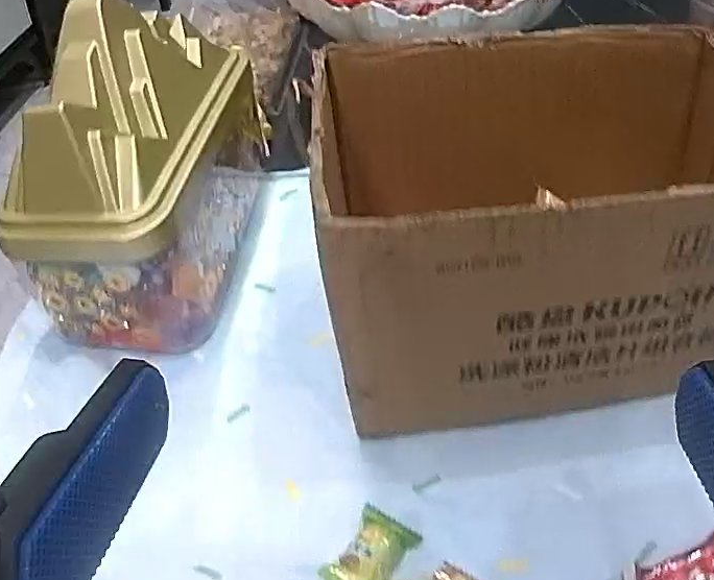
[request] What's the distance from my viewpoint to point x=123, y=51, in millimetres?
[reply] about 338 mm
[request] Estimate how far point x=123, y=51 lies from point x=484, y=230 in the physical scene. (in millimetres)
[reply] about 244 mm
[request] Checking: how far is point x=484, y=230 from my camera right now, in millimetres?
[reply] about 225 mm
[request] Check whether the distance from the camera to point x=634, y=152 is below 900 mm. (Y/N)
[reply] Y
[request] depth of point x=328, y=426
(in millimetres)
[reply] about 343 mm
